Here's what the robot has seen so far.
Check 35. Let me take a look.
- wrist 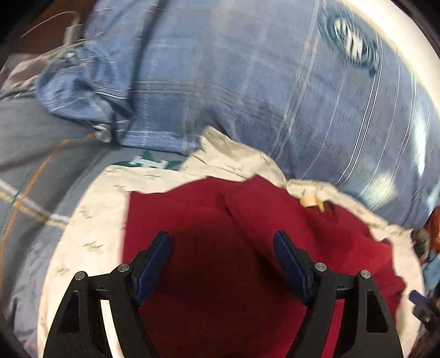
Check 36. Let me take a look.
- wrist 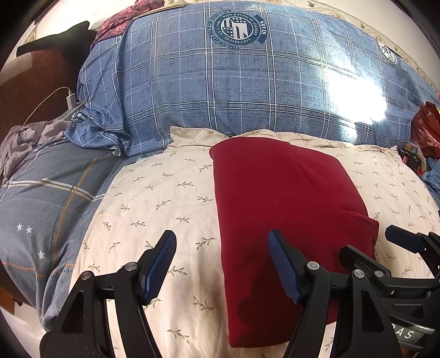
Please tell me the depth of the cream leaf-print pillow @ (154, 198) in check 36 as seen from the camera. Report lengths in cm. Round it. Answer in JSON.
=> {"value_cm": 28}
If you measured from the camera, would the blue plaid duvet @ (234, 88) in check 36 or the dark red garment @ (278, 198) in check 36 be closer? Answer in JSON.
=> {"value": "dark red garment"}
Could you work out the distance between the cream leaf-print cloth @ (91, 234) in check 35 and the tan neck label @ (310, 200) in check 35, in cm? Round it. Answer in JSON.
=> {"value_cm": 28}
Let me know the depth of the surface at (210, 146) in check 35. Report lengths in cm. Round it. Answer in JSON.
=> {"value_cm": 26}
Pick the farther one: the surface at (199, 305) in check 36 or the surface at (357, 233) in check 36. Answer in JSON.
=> {"value": "surface at (199, 305) in check 36"}
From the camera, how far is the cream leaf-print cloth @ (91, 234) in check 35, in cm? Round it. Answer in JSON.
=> {"value_cm": 13}
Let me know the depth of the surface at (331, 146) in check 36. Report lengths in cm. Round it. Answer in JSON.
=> {"value_cm": 38}
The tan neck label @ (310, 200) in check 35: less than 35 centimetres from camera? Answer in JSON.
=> {"value": true}
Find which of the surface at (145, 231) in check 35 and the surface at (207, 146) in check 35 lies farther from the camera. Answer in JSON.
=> {"value": "surface at (207, 146) in check 35"}
